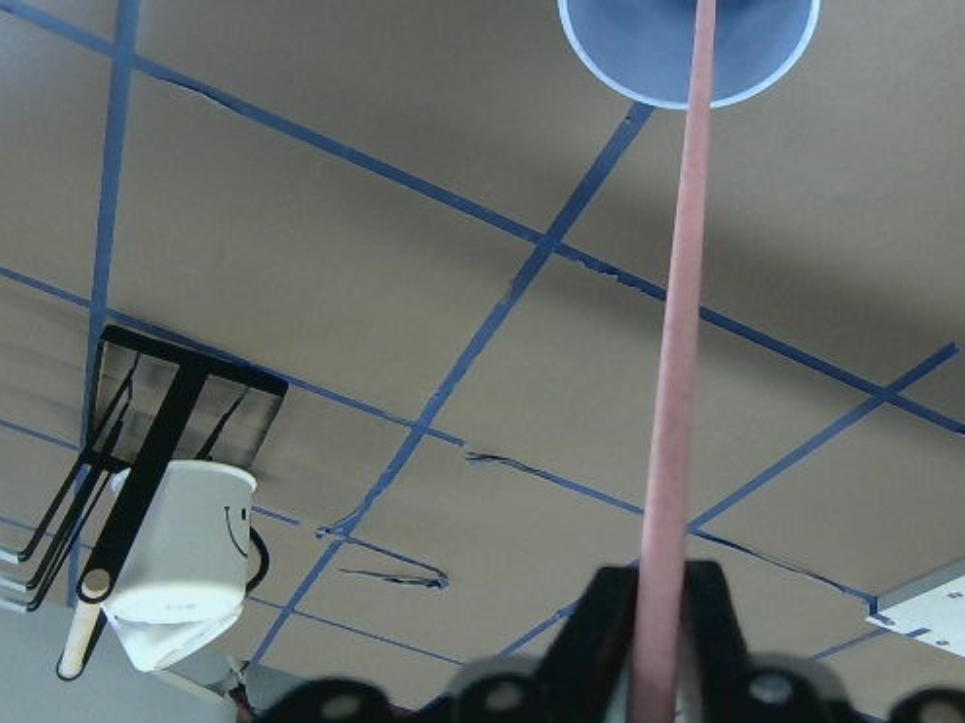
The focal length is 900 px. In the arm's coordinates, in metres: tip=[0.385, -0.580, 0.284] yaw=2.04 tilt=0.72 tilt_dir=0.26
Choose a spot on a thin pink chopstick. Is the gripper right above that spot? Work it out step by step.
Thin pink chopstick: pixel (677, 308)
Spot straight below the gripper: (721, 15)
Offset right in the picture ≈ -0.002 m
Offset up in the picture ≈ 0.021 m (measured in the arm's xy plane; from this camera angle, the point appears below the landing spot)
Picture right, in the arm's axes = (cos(yaw), sin(yaw)) = (cos(2.04), sin(2.04)) = (-0.452, 0.892)
Picture up, in the arm's axes = (-sin(yaw), cos(yaw)) = (-0.892, -0.452)
Move = offset right × picture right + offset up × picture up = -0.002 × (-0.452, 0.892) + 0.021 × (-0.892, -0.452) = (-0.018, -0.011) m
Goal = tip + move = (0.385, -0.580) + (-0.018, -0.011) = (0.367, -0.591) m
Distance to move = √((-0.018)² + (-0.011)²) = 0.021 m
Lined up (within 0.02 m)? 0.021 ≥ 0.02, so no
